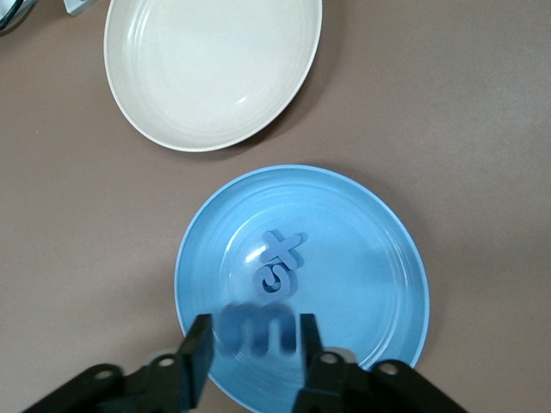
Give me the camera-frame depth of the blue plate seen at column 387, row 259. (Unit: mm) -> 241 millimetres
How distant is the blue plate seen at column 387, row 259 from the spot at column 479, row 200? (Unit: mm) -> 77 millimetres
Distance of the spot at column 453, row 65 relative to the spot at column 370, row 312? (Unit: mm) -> 190 millimetres
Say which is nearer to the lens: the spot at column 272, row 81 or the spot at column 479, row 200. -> The spot at column 479, row 200
